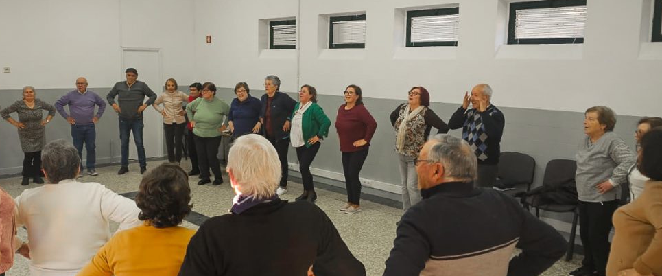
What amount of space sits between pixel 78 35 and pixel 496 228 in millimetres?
8598

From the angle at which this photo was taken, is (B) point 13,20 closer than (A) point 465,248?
No

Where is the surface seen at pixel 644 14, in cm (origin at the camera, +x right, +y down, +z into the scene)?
(273, -108, 544)

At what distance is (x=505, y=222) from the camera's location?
200 cm

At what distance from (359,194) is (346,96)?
1.14 meters

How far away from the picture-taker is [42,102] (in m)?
7.89

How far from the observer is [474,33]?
21.6 ft

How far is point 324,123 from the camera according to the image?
6.97m

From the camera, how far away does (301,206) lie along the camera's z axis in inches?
75.9

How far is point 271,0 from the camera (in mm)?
8941

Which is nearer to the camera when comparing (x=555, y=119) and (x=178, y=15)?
(x=555, y=119)

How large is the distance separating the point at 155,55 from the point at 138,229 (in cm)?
859

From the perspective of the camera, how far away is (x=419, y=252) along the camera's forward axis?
189cm

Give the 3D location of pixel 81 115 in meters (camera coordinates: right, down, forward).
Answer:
(-3.60, -0.33, 8.35)

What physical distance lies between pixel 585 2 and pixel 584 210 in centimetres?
236

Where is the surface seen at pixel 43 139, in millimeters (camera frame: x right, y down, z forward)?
(-3915, 21, 7844)

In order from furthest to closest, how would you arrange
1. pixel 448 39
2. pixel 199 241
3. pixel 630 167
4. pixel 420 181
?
1. pixel 448 39
2. pixel 630 167
3. pixel 420 181
4. pixel 199 241

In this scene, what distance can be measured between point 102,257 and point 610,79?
505 cm

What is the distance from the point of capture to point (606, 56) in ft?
18.5

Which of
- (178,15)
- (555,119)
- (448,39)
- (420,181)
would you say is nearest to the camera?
(420,181)

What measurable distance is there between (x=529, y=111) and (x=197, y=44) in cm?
616

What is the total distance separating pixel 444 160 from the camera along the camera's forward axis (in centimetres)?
199

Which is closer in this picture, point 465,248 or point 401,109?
point 465,248
